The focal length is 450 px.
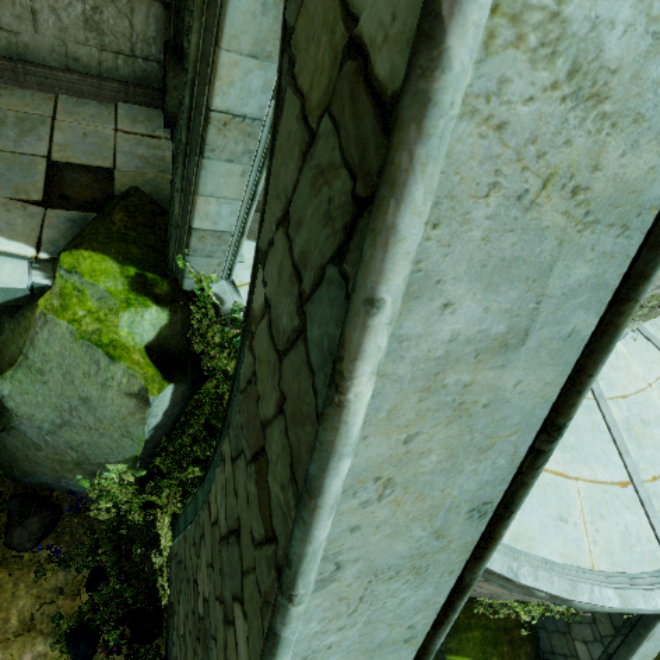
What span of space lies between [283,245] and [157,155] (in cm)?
636

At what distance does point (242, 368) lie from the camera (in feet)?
6.60

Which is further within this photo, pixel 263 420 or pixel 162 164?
pixel 162 164

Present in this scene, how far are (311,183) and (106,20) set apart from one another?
7013 mm

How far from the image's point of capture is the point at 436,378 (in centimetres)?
108

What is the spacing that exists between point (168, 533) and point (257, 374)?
5794 mm

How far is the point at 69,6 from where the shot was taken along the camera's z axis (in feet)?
19.7

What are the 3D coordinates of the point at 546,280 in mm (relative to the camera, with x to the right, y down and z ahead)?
(500, -114, 1044)

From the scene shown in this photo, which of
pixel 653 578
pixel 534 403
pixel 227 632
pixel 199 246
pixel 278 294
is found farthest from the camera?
pixel 653 578

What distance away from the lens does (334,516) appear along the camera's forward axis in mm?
1224

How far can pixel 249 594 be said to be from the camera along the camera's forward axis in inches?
73.5

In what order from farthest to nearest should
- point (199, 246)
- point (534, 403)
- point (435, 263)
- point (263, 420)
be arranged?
point (199, 246), point (263, 420), point (534, 403), point (435, 263)

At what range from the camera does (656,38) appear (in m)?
0.83

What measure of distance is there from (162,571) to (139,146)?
6.63 meters

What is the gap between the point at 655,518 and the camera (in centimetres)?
706

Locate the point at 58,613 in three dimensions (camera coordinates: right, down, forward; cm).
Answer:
(-398, 414, 643)

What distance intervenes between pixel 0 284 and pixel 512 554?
23.6 feet

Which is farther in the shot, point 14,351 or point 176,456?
point 176,456

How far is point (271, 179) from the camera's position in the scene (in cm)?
161

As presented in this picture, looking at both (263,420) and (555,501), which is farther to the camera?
(555,501)

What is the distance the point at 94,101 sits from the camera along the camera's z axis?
686 cm

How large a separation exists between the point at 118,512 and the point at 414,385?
783 centimetres

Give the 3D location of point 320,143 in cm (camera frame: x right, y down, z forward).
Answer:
(-2, -49, 118)
